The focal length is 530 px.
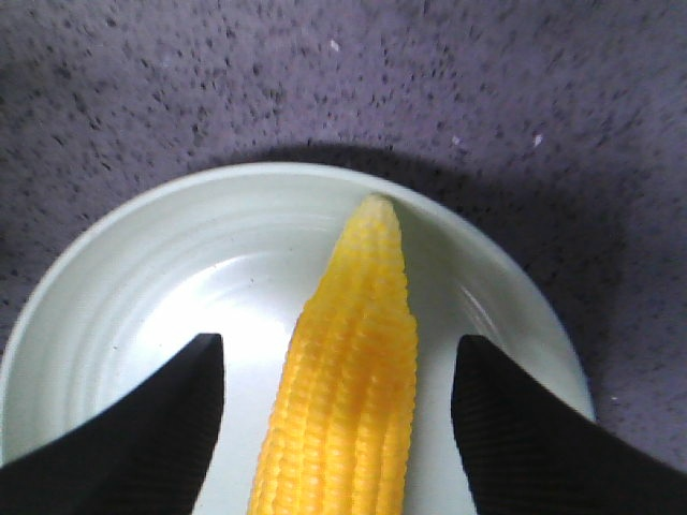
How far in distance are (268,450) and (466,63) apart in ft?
0.443

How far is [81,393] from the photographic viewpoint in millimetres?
189

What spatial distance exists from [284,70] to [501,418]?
0.445 ft

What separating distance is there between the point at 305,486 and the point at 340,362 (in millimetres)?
33

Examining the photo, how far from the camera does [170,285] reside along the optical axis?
0.184 metres

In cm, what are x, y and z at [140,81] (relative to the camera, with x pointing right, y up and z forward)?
(-7.0, 5.6, 18.7)

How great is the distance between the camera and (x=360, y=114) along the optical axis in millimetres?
182

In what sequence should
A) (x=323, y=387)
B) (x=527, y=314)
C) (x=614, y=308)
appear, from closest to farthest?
(x=323, y=387)
(x=527, y=314)
(x=614, y=308)

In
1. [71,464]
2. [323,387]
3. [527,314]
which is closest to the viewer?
[71,464]

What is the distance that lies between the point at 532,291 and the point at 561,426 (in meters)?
0.084

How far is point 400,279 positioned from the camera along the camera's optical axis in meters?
0.157

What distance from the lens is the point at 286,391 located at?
0.149 m

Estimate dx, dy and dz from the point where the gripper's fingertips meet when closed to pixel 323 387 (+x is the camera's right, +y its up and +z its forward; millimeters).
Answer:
(-5, -10, 23)

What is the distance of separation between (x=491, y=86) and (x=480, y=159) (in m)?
0.024

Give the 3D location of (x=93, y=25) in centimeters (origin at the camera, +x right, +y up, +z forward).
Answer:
(-8.6, 7.5, 18.6)

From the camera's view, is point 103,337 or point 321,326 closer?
point 321,326

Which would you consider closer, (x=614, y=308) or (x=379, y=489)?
(x=379, y=489)

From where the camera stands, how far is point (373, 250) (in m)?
0.156

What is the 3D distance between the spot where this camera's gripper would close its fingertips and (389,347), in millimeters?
31

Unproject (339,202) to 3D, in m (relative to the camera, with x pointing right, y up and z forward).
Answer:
(-0.001, 0.012, 0.168)

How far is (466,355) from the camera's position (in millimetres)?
108

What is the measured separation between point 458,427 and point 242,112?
0.126m

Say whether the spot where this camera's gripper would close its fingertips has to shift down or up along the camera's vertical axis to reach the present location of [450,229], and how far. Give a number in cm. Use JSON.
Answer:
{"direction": "up", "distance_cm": 3.4}

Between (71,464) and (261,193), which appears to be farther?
(261,193)

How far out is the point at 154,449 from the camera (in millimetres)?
76

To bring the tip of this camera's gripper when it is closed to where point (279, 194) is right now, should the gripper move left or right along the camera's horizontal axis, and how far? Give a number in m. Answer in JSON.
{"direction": "left", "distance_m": 0.020}

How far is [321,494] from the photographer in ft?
0.452
